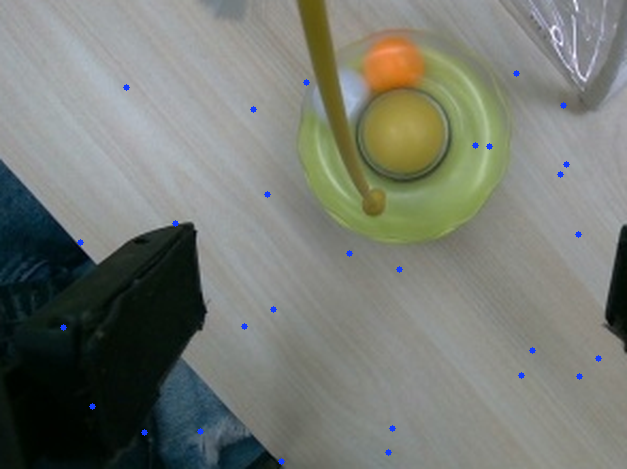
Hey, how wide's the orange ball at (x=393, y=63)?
0.9 in
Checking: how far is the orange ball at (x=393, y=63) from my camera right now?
7.1 in
